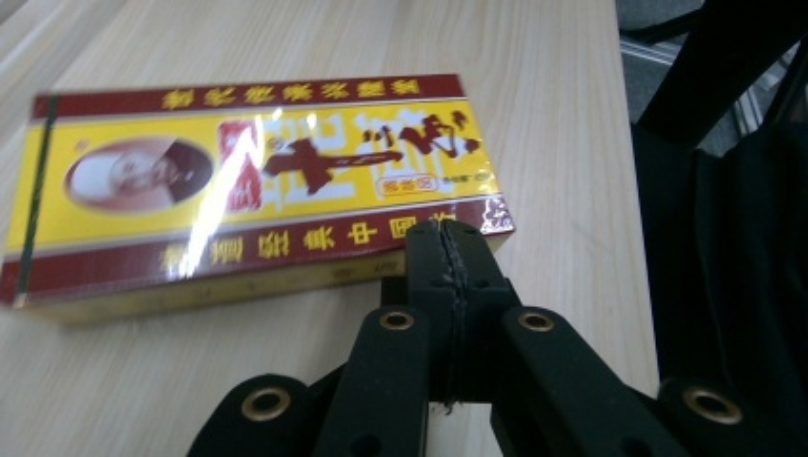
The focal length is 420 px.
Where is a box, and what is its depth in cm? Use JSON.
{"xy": [225, 193], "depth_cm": 10.3}
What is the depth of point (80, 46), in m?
0.146
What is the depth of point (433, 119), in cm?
12.3
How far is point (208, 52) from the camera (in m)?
0.154
